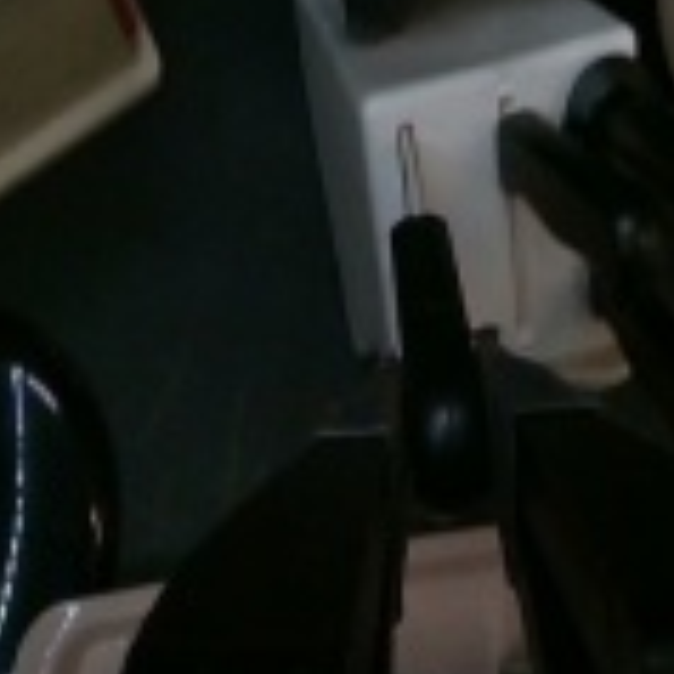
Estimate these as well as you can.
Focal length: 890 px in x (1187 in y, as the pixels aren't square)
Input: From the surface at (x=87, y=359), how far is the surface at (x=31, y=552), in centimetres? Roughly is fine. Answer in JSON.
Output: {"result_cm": 5}
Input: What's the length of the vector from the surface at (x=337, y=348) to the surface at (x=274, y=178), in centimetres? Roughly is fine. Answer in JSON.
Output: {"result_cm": 5}
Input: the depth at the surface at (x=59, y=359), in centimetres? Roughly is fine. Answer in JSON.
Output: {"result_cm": 33}
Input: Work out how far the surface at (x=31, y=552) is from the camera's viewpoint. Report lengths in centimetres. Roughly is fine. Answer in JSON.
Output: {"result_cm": 32}
